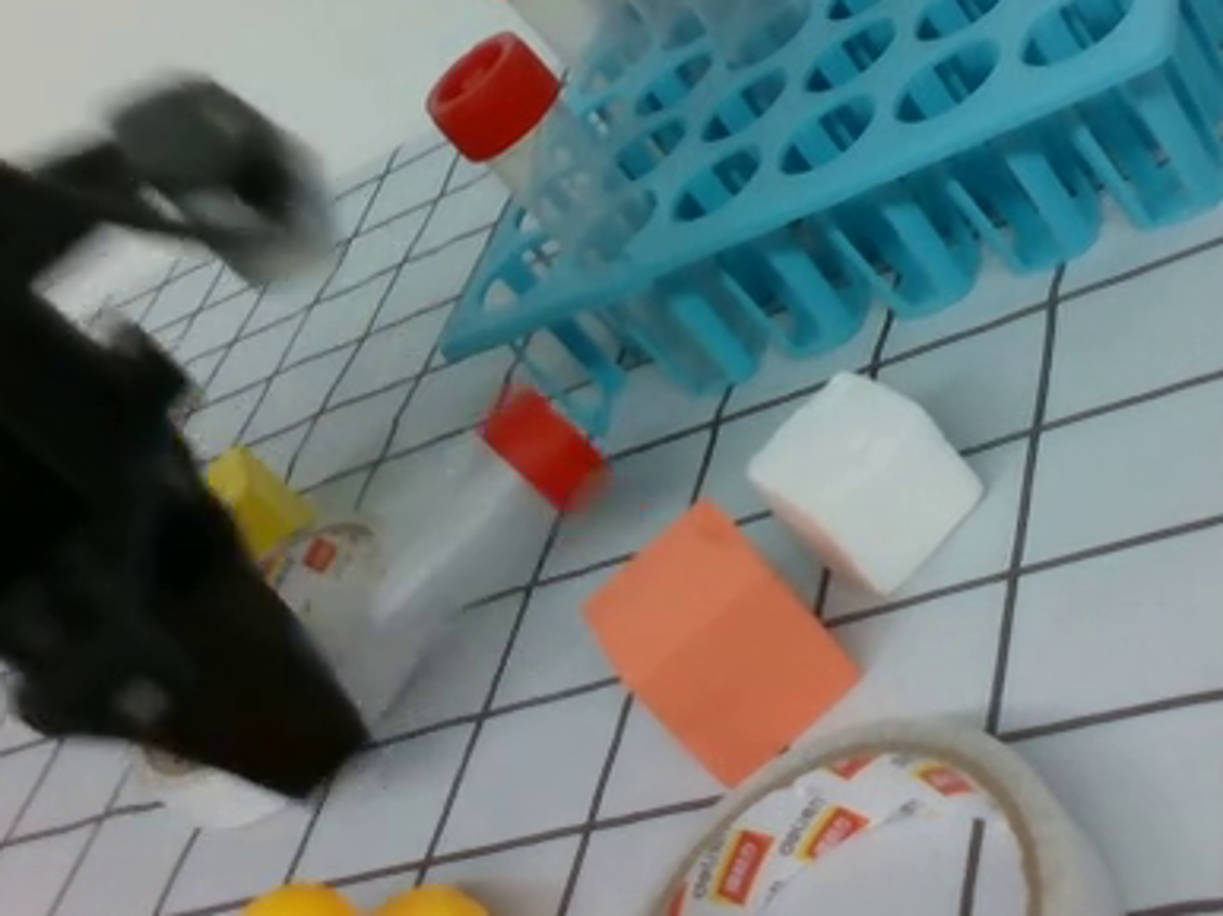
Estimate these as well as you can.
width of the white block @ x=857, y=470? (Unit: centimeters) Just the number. 4.1
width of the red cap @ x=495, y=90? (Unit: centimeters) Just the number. 2.8
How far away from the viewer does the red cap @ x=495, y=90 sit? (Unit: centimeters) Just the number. 45.2
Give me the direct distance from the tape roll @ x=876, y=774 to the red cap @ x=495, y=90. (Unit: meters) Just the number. 0.189
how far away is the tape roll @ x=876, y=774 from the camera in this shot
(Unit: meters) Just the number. 0.347
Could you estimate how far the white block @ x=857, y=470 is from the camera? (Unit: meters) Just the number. 0.397
